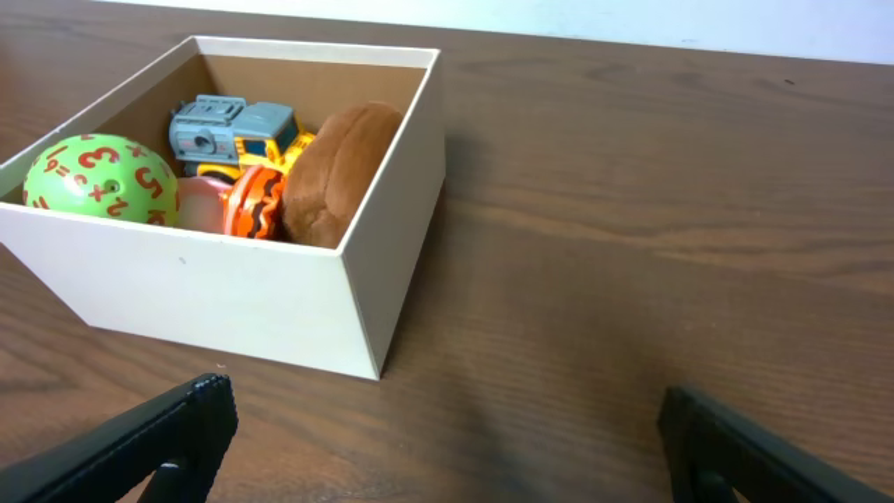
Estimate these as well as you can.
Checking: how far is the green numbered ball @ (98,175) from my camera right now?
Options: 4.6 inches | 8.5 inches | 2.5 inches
8.5 inches
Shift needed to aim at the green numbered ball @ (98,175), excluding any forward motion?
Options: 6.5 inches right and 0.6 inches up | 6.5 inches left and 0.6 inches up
6.5 inches left and 0.6 inches up
